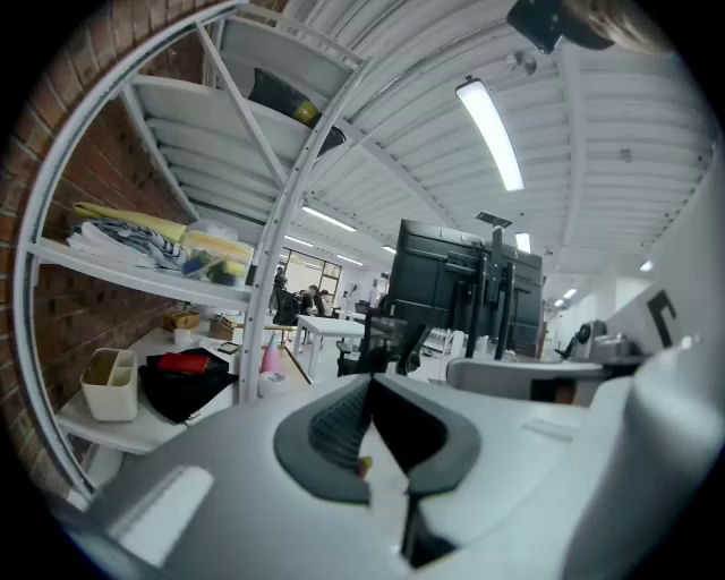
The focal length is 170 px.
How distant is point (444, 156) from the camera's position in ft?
5.267

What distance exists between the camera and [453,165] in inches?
66.55

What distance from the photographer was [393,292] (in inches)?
40.64

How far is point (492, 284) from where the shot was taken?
950mm

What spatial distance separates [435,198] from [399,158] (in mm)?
965

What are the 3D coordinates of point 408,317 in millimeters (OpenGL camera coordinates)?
(255, -163, -998)

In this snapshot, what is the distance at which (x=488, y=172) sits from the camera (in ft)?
5.174

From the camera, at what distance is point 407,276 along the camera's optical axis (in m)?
1.043

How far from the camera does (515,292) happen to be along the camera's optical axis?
1027mm

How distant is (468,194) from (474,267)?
1.886m

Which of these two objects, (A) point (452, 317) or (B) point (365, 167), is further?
(B) point (365, 167)

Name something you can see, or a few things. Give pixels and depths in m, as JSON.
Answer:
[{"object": "stand", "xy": [495, 297], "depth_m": 0.936}]

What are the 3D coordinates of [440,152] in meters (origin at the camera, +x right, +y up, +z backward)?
(0.856, 1.598, -1.558)

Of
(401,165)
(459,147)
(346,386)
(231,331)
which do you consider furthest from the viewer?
(401,165)

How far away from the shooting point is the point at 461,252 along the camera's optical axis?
1026 mm

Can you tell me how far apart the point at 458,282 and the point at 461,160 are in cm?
168.0

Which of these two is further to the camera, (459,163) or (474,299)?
(459,163)

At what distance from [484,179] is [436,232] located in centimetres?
163.0
